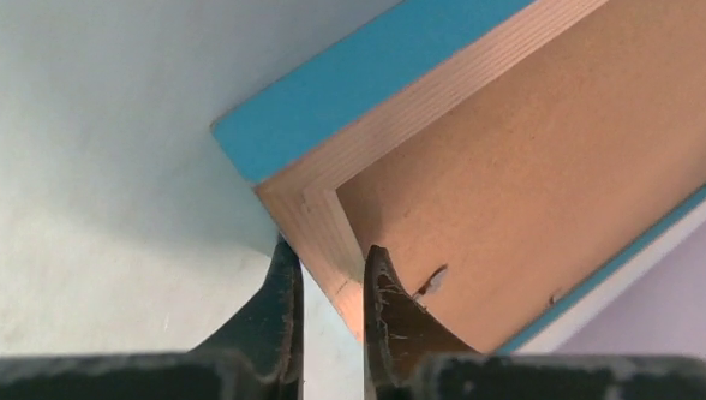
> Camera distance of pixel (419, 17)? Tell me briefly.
Around 4.3 inches.
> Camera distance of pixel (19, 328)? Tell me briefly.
Around 4.4 inches.
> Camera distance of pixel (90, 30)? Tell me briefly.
Around 3.1 inches.
